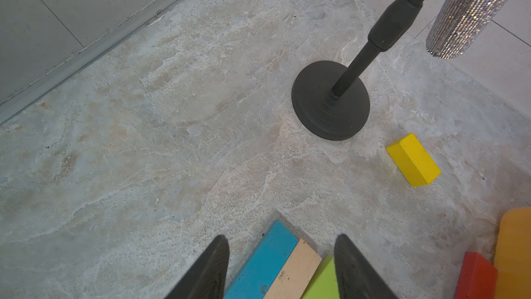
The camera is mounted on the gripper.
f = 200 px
After an up-down flip of the picture, where would the yellow block at 418,168 sit relative to the teal block at 255,278: right or left? right
Suppose the picture is spun 180°: on which side of the teal block at 255,278 does the yellow block at 418,168 land, right or left? left
If a printer prints this photo starting from its bottom edge, which of the yellow block at 418,168 or the teal block at 255,278 gets printed first? the teal block
If you swept your eyes up from the bottom edge of the picture, which of the teal block at 255,278 or the yellow block at 418,168 would you come to first? the teal block
